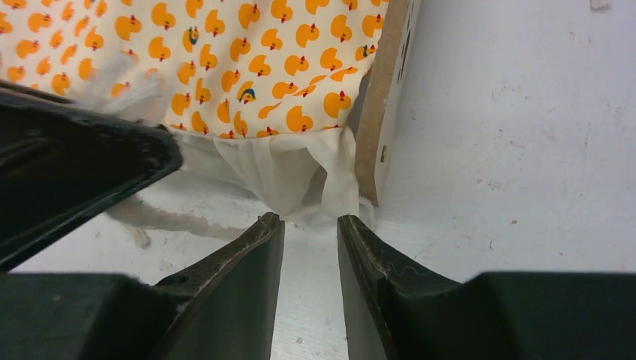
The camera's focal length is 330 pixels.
Input: How far does pixel (101, 166) lie from the point of view of this shot? (Unit: mm) Leave out the unit.
Output: 94
Input: Can you tell if pixel (187, 198) is more than 160 mm away from the camera?
Output: Yes.
Input: What distance is pixel (91, 198) from the camera at? (Unit: mm) Leave out the unit.
Output: 94
Input: Which is the closer of the two, pixel (568, 240) or pixel (72, 249)?
Output: pixel (568, 240)
Input: Along the viewing direction, how far away is pixel (472, 297)? (Unit: mm) Leave out the unit.
Output: 32
Input: Check whether the distance from the camera to pixel (357, 43) is below 300 mm.
Output: Yes.
Input: What is the true 3D distance from pixel (472, 297) to pixel (72, 249)? (Unit: mm) Leave out the unit.
Output: 457
Input: distance from pixel (357, 43) to pixel (568, 240)? (Unit: mm) Leave out the unit.
Output: 242
